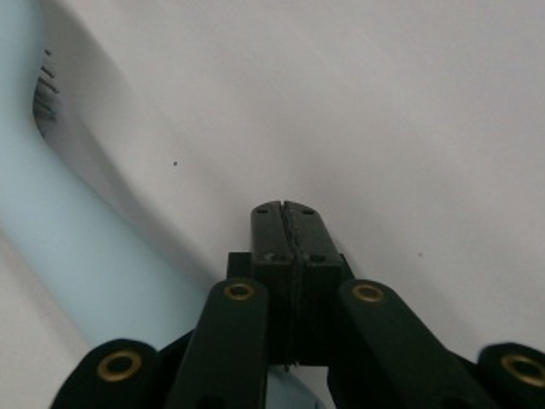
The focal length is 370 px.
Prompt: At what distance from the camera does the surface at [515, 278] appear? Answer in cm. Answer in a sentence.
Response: Measured from the camera, the surface at [515, 278] is 12.0cm away.

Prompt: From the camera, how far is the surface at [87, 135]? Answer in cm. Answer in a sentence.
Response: The depth of the surface at [87, 135] is 11.8cm.

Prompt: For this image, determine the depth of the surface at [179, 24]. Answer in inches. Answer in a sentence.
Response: From the viewpoint of this photo, the surface at [179, 24] is 5.4in away.

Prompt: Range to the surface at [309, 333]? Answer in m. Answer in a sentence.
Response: From where the picture was taken, the surface at [309, 333] is about 0.075m away.

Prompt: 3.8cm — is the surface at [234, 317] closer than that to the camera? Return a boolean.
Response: false

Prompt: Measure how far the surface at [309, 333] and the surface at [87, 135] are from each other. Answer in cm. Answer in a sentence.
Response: The 3D distance between the surface at [309, 333] and the surface at [87, 135] comes to 9.4cm.

